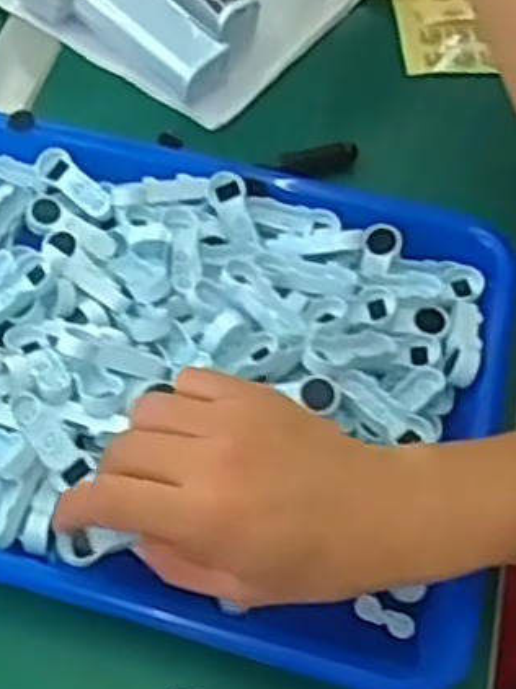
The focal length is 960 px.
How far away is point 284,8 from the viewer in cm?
64.9

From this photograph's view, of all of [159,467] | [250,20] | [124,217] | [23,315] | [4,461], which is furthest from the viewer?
[250,20]

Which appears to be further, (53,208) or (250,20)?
(250,20)

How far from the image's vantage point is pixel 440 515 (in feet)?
1.173

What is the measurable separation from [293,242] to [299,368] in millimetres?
77

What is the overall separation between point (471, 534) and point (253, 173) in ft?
0.747

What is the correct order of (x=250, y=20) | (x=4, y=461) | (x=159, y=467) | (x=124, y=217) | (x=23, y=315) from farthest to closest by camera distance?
(x=250, y=20) > (x=124, y=217) > (x=23, y=315) > (x=4, y=461) > (x=159, y=467)

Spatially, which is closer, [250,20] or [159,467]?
[159,467]

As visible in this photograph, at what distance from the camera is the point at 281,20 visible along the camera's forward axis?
651 millimetres

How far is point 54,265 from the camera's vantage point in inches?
17.68

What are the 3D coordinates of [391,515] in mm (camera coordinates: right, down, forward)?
(47, 62, 352)

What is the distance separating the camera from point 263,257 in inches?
18.74

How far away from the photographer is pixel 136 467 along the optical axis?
0.352 metres

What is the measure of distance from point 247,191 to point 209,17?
0.133 metres

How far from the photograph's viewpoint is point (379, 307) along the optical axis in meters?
0.465

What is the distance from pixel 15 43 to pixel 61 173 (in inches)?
6.03

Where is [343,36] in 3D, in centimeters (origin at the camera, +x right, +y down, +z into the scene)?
(5.3, -19.7, 63.4)

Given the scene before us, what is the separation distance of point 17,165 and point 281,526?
0.275 meters

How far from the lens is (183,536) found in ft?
1.101

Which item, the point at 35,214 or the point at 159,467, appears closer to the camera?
the point at 159,467

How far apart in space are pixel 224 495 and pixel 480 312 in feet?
0.673

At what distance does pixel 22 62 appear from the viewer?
0.619 meters

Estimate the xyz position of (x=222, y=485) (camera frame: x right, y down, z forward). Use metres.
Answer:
(-0.013, 0.050, 0.337)
